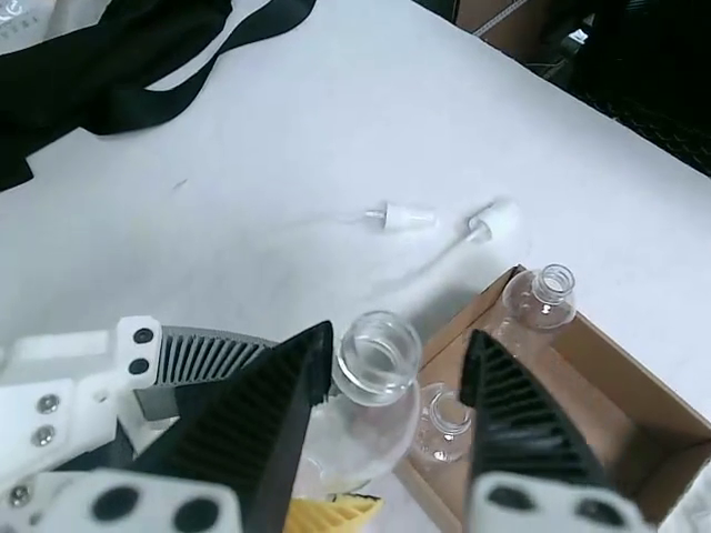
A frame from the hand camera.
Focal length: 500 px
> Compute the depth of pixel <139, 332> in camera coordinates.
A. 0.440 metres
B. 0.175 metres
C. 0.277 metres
B
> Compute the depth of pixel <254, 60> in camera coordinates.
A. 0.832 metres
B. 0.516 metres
B
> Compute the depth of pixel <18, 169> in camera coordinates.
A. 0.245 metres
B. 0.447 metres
B
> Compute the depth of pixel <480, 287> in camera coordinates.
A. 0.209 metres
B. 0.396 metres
B
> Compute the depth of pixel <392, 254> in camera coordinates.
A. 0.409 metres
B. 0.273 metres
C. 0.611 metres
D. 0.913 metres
A
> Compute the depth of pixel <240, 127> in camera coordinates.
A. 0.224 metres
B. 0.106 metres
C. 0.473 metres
C
